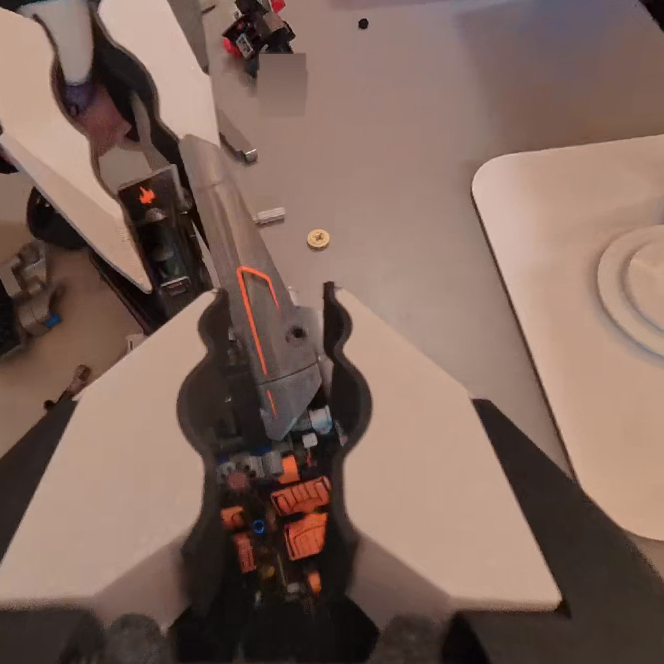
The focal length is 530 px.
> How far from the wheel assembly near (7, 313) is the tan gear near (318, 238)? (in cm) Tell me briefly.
The tan gear near (318, 238) and the wheel assembly near (7, 313) are 17.7 centimeters apart.
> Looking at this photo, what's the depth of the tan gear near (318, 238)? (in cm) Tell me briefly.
From the viewpoint of this photo, the tan gear near (318, 238) is 31.3 centimeters away.
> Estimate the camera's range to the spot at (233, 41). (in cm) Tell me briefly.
The distance from the camera to the spot at (233, 41) is 38.2 centimeters.
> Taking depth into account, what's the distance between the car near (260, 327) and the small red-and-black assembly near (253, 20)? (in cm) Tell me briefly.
Between the car near (260, 327) and the small red-and-black assembly near (253, 20), the distance is 30.0 centimeters.
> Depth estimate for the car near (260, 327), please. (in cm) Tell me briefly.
The estimated depth of the car near (260, 327) from the camera is 17.3 centimeters.
